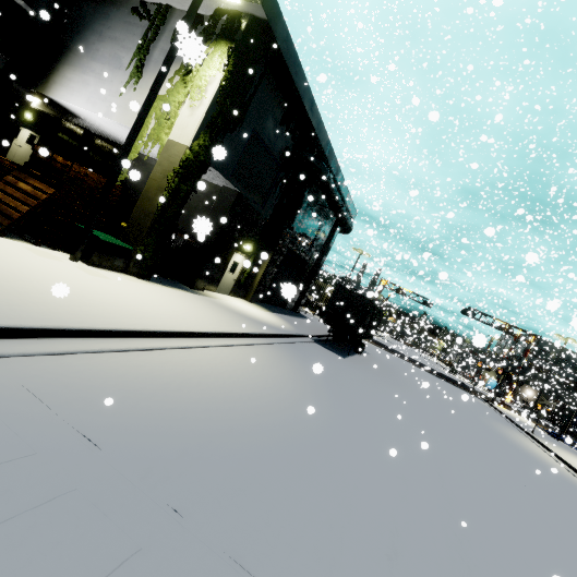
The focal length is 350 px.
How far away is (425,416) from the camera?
14149 mm

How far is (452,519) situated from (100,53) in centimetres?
1953

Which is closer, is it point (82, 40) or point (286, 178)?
point (82, 40)

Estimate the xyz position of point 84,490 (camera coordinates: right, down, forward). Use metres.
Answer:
(-1.85, 1.84, 3.23)

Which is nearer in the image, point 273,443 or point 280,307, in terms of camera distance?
point 273,443

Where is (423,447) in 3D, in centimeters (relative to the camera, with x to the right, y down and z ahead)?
(288, 340, 730)

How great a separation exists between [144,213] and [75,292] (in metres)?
5.36

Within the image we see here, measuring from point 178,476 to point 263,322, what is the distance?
12485 millimetres

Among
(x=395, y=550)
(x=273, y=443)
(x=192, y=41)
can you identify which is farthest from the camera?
(x=273, y=443)

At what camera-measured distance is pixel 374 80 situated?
767 centimetres

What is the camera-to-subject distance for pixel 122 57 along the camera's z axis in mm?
14412

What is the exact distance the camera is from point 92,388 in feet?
16.0

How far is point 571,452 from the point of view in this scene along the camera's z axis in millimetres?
25294

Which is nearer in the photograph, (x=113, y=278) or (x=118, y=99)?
(x=113, y=278)

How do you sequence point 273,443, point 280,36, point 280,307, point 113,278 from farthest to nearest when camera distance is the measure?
1. point 280,307
2. point 280,36
3. point 113,278
4. point 273,443

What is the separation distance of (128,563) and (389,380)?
18445 mm

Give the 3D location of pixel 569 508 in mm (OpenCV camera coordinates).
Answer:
(8721, 6836, 10470)

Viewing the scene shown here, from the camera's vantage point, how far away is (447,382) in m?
40.0

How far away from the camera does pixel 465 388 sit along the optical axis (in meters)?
40.0

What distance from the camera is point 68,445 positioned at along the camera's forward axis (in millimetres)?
3665

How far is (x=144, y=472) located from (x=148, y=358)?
3336 mm

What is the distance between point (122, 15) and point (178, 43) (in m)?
17.0

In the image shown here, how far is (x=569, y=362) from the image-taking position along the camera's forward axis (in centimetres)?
6990
